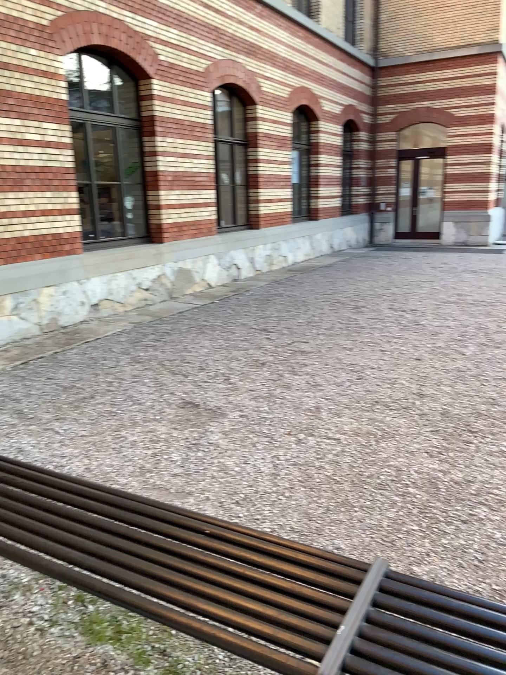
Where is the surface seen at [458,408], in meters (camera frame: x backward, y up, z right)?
(-4.22, -0.59, 1.56)

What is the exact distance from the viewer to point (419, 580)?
5.61ft

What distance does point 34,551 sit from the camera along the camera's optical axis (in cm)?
190

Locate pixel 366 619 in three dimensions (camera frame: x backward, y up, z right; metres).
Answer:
(-1.57, -0.81, 0.32)

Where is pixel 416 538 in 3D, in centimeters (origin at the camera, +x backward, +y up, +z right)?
(-270, -100, 80)

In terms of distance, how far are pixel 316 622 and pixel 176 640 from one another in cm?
80

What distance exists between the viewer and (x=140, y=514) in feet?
6.94

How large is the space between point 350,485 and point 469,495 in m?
0.64

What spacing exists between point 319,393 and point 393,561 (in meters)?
2.19

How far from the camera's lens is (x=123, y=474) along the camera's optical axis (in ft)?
11.2

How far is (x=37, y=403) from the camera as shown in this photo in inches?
179

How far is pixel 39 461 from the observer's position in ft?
11.7

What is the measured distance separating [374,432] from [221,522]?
2089 millimetres

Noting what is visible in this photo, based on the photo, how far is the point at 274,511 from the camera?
9.75ft

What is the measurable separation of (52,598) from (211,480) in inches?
46.1

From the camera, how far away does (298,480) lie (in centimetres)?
330

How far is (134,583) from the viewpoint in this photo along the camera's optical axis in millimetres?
1701
